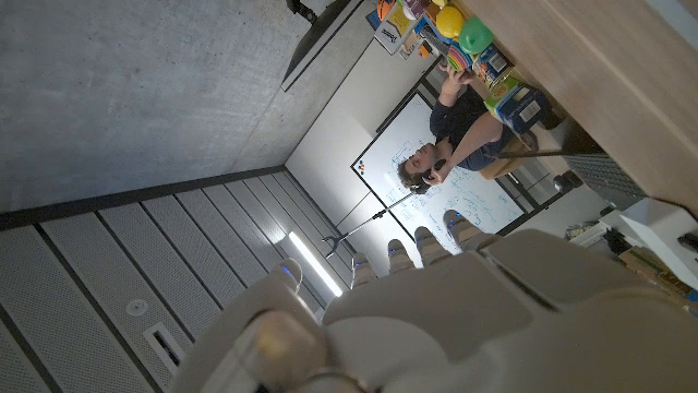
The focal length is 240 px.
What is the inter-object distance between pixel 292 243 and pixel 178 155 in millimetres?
915

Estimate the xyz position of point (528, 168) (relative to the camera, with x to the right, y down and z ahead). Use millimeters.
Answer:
(1288, -265, 1746)

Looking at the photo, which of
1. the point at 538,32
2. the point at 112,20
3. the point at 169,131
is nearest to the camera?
the point at 538,32

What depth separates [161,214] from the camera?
1.442m

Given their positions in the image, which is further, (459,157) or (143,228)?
(143,228)

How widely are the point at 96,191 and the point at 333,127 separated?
1760 mm

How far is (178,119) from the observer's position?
1276 mm

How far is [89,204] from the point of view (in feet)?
3.986

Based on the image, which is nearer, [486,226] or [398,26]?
[398,26]

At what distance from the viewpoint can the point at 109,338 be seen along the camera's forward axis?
0.994 m

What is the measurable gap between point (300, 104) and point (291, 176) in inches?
32.17

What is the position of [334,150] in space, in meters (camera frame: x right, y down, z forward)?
(-0.161, -0.547, 2.456)

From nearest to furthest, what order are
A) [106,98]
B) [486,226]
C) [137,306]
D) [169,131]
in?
[106,98] → [137,306] → [169,131] → [486,226]

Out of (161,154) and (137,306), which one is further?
(161,154)

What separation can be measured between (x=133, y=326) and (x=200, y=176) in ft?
3.268

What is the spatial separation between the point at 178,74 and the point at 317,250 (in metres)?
1.499

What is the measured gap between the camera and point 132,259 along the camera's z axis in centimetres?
120.5

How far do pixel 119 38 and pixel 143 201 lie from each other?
33.56 inches

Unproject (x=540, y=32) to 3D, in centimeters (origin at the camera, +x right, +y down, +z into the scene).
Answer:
(25.4, -21.6, 32.3)

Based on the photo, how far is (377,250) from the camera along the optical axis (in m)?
2.495

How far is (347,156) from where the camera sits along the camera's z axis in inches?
95.11

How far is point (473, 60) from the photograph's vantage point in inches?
24.31

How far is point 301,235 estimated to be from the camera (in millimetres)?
2175
